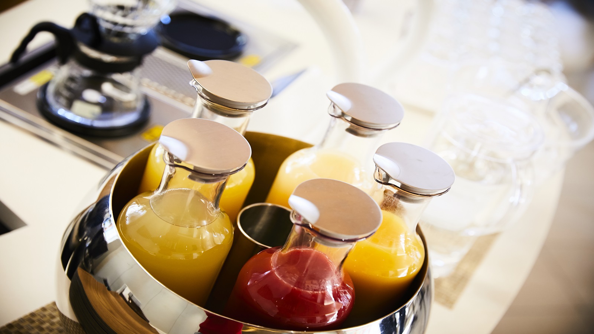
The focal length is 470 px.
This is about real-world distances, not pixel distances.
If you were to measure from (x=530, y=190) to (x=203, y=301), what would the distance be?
455 mm

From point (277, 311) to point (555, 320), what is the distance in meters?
1.58

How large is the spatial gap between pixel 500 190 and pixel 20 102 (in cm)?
71

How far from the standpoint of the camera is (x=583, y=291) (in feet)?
5.51

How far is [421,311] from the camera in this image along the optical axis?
30 cm

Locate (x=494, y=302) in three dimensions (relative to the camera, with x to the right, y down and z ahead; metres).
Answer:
(0.27, 0.19, 0.64)

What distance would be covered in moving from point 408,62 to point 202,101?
50 cm

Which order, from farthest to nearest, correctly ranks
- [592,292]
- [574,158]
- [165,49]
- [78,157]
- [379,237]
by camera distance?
[574,158] → [592,292] → [165,49] → [78,157] → [379,237]

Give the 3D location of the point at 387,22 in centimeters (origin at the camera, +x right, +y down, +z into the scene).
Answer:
(26, -42, 137)

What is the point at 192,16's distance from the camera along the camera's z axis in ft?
3.59

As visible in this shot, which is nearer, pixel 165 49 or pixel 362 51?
pixel 362 51

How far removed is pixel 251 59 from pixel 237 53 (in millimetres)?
32

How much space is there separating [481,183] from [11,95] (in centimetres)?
71

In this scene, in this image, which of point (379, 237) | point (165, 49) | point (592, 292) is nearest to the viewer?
point (379, 237)

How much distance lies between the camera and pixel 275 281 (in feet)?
0.87

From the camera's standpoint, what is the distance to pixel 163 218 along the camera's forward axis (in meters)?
0.27

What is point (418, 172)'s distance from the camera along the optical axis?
29 cm

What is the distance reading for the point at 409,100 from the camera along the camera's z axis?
3.31ft

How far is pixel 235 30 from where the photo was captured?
3.55 ft

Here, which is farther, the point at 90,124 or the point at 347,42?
the point at 90,124

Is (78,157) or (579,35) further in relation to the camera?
(579,35)

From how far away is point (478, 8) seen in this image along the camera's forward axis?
127cm

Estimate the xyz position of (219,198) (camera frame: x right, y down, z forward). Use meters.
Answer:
(-0.05, 0.02, 0.28)
